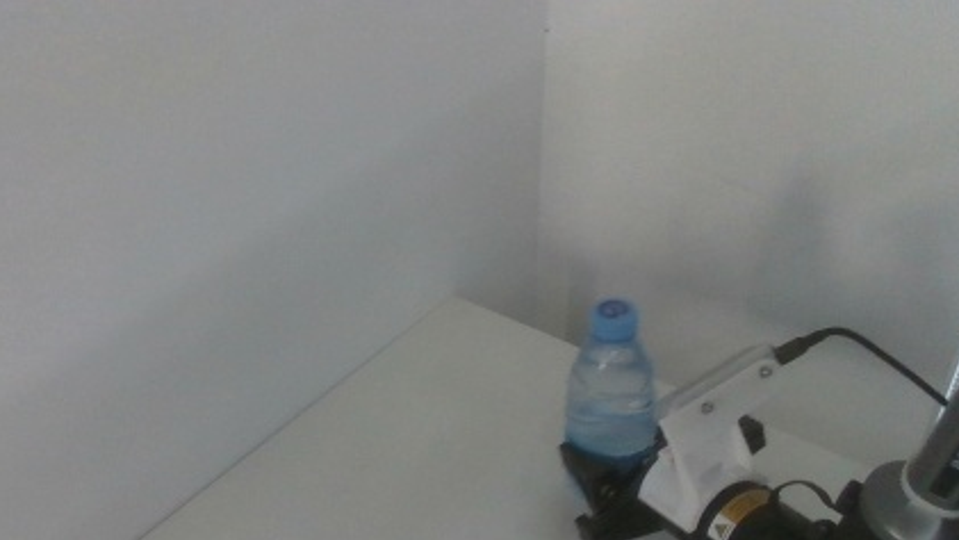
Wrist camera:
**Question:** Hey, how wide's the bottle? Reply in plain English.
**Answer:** Maybe 57 millimetres.

